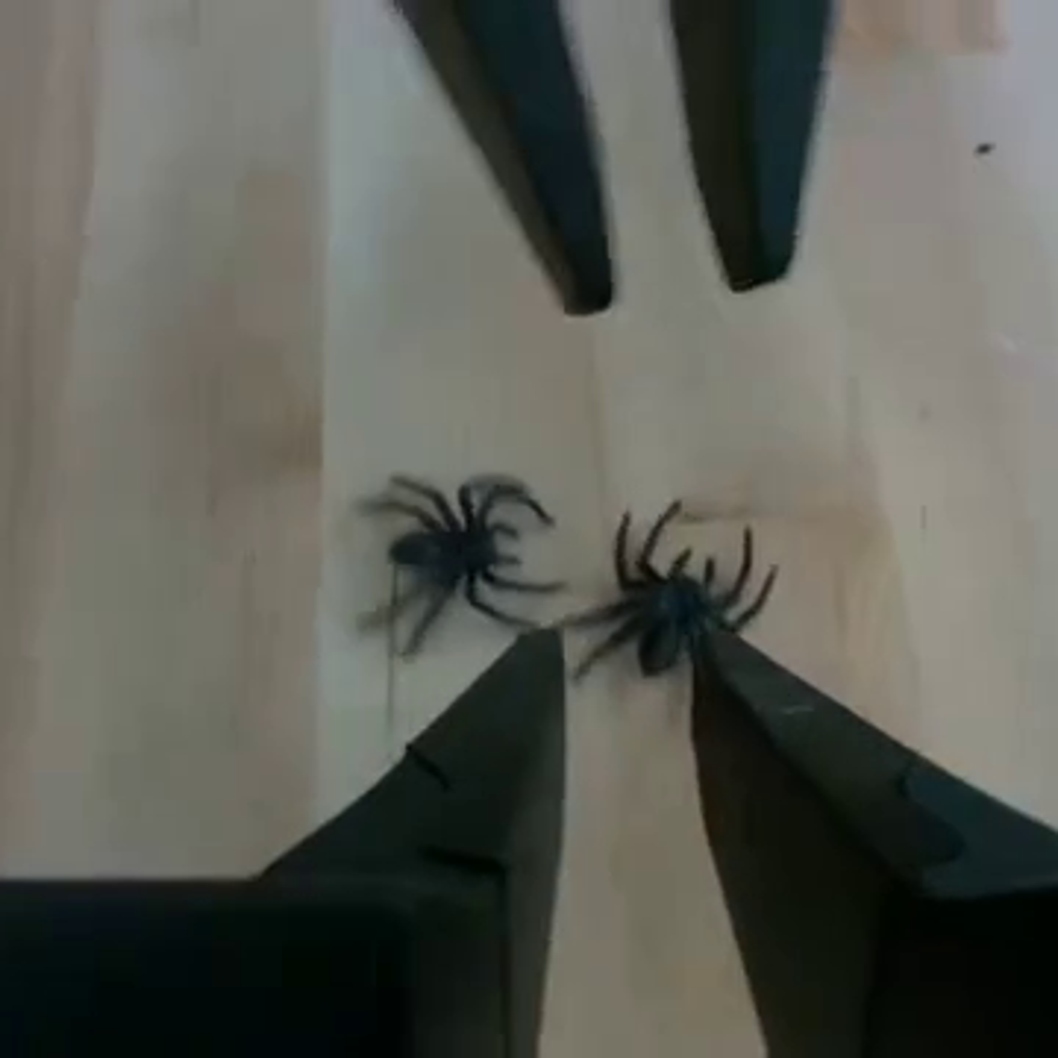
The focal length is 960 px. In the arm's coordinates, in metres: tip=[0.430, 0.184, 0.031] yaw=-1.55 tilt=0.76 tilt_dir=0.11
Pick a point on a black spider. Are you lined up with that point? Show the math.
Black spider: pixel (671, 606)
Going straight down, the gripper lands at: (648, 743)
Gap right in the picture ≈ 0.003 m
Gap up in the picture ≈ 0.021 m
Picture right, in the arm's axes = (cos(yaw), sin(yaw)) = (cos(-1.55), sin(-1.55)) = (0.021, -1.000)
Picture up, in the arm's axes = (-sin(yaw), cos(yaw)) = (1.000, 0.021)
Move = gap right × picture right + gap up × picture up = 0.003 × (0.021, -1.000) + 0.021 × (1.000, 0.021) = (0.021, -0.003) m
Goal = tip + move = (0.430, 0.184) + (0.021, -0.003) = (0.451, 0.181) m
Length of the move = √(0.021² + (-0.003)²) = 0.021 m
Lined up (within 0.02 m)? 0.021 ≥ 0.02, so no
